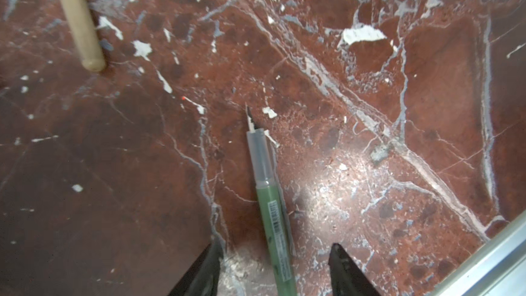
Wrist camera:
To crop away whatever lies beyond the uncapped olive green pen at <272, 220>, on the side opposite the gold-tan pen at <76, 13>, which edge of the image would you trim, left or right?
Right.
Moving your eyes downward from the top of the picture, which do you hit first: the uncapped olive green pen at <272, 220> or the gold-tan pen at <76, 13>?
The gold-tan pen.
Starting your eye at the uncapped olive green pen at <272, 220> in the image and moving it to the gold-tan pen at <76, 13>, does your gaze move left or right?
Left.
